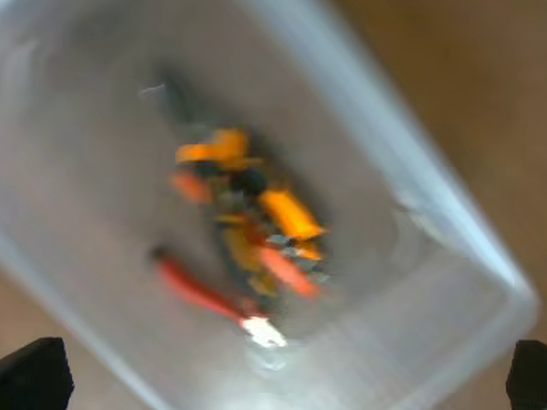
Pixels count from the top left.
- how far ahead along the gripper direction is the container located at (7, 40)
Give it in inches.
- 9.1 inches
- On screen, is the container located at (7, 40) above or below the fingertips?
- above
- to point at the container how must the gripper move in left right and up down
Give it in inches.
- left 7.0 inches / up 1.6 inches
